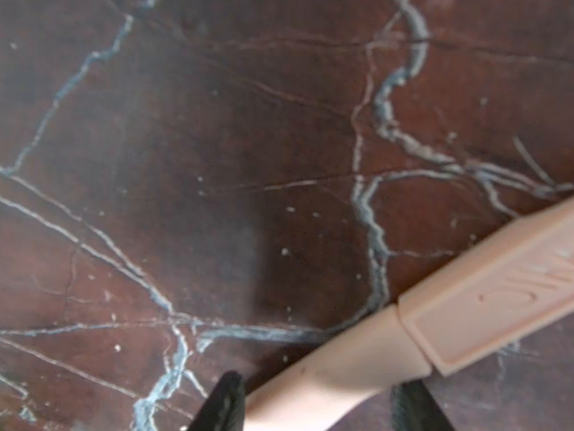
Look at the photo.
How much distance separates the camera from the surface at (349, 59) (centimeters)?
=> 6.2 cm.
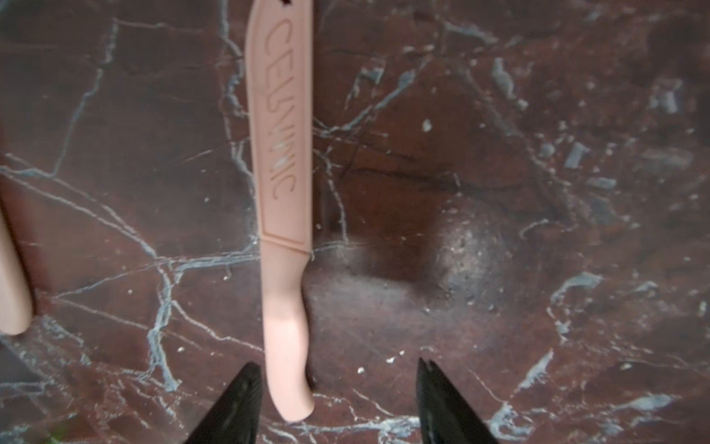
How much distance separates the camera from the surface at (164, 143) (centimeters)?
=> 9.9 cm.
